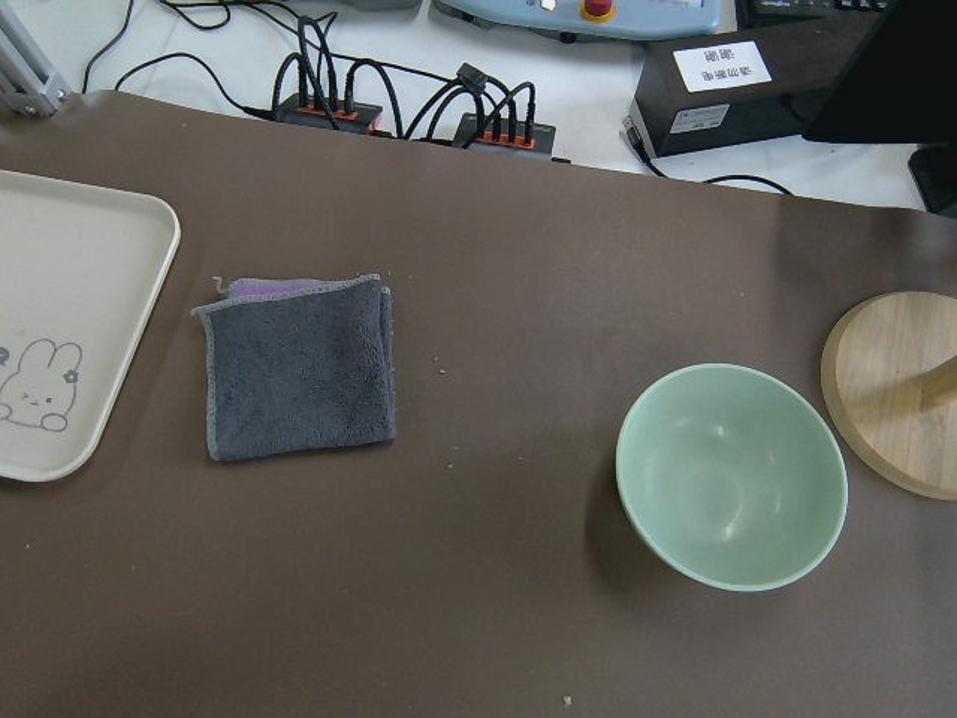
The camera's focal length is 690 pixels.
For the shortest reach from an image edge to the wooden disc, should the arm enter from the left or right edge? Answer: right
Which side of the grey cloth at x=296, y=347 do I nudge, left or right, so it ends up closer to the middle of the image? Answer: left
